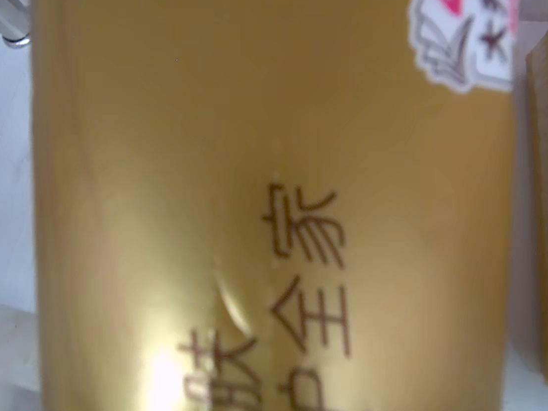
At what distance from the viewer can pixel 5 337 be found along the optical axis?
0.823ft

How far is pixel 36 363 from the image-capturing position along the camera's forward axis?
244 millimetres

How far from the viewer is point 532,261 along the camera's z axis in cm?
16.7

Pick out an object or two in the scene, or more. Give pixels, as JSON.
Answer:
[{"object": "held gold tissue box", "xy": [269, 172]}]

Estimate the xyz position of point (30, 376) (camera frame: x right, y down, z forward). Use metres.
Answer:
(-0.181, 0.118, 0.241)

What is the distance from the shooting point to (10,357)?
24.6cm

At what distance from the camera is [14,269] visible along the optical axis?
0.638 ft

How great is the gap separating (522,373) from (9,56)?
365 millimetres

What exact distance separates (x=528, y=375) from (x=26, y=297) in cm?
26.3

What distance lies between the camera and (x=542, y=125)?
16.9 centimetres

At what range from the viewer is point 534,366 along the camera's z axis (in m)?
0.156

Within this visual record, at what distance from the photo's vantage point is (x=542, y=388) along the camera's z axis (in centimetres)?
15.4

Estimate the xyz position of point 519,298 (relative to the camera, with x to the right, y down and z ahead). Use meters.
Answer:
(0.118, 0.042, 0.164)
